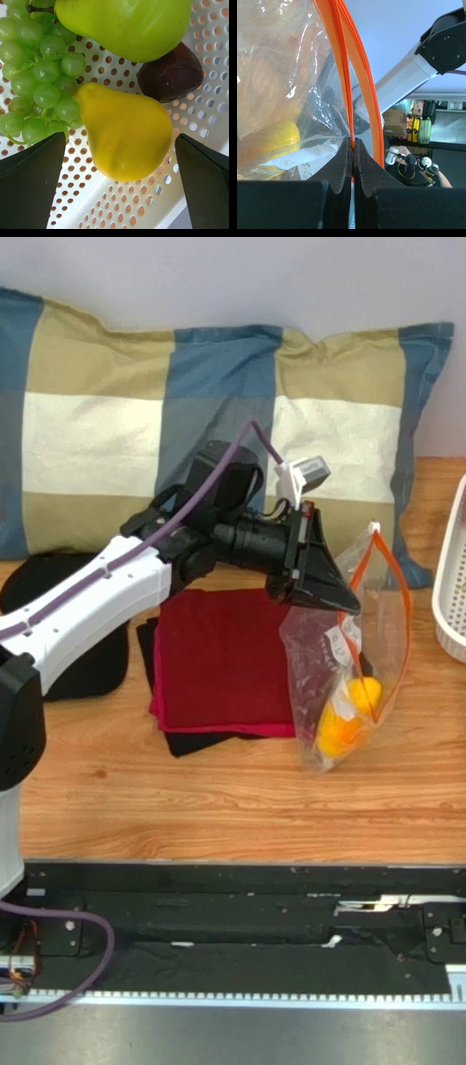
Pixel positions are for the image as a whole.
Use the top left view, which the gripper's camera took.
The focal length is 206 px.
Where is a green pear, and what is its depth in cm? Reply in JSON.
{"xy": [129, 24], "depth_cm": 11.6}
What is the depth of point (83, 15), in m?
0.127
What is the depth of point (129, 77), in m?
0.196
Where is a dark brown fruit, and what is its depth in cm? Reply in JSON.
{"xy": [169, 74], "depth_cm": 15.5}
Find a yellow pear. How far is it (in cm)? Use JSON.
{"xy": [126, 131], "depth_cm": 14.2}
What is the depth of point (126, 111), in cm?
14.7
